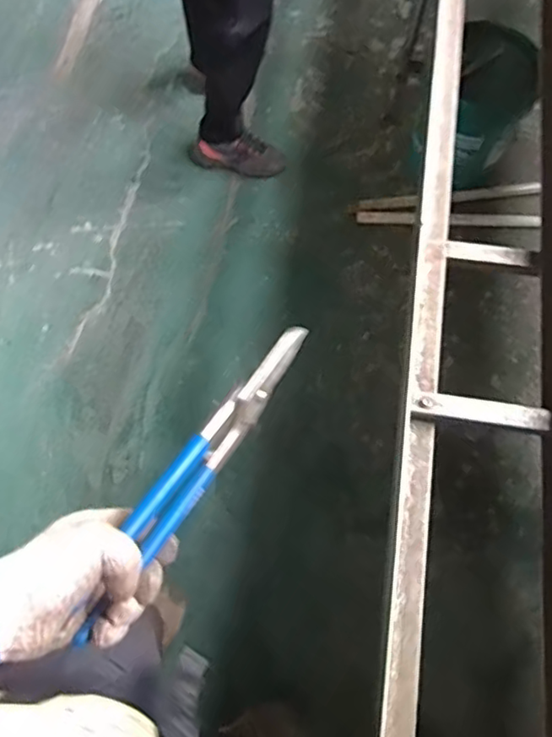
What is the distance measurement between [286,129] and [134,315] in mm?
797

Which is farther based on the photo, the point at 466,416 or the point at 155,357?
the point at 155,357

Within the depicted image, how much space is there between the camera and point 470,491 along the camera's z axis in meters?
1.48

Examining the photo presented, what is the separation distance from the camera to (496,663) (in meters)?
1.43

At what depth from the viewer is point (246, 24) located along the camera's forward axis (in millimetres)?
1475

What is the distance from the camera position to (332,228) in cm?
179.4

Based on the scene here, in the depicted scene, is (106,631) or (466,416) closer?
(106,631)

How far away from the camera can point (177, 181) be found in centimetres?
183.5

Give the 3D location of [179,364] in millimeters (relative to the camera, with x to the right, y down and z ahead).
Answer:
(-262, -13, 1650)

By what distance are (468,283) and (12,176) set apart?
4.659 ft

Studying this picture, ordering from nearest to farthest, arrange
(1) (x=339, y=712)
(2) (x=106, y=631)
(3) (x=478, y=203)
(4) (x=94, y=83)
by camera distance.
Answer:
(2) (x=106, y=631)
(1) (x=339, y=712)
(3) (x=478, y=203)
(4) (x=94, y=83)

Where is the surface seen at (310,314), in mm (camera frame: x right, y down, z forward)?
(97, -153, 1695)

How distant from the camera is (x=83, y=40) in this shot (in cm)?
208.0

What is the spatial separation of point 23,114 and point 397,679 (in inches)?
79.43

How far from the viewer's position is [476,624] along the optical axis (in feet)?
4.91

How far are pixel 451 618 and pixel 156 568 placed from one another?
4.062 ft

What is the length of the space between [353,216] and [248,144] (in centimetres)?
37.7

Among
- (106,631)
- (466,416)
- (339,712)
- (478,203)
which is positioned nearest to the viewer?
(106,631)

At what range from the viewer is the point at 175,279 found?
1744 mm

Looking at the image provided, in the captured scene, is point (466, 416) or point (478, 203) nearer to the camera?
point (466, 416)

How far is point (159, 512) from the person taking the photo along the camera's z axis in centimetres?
52.5

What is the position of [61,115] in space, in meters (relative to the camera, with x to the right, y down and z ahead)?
(-0.685, -0.809, 1.921)

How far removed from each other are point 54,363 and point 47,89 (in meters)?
0.96
